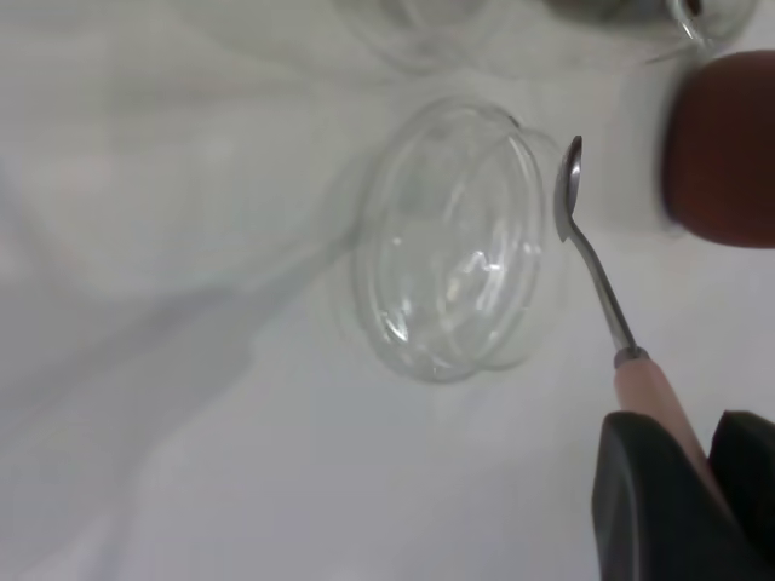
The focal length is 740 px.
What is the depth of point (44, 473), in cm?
15.8
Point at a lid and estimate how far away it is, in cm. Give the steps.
Position in the image: (448, 254)
Opposite edges: (430, 380), (470, 100)
Size in the image = √((470 − 430)² + (380 − 100)²) = 283 px
Real size ≈ 9.4 cm
Depth = focal length × real size / size in the image = 740 × 9.4 / 283 = 24.6 cm
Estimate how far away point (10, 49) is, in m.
0.14
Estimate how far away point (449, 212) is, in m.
0.24
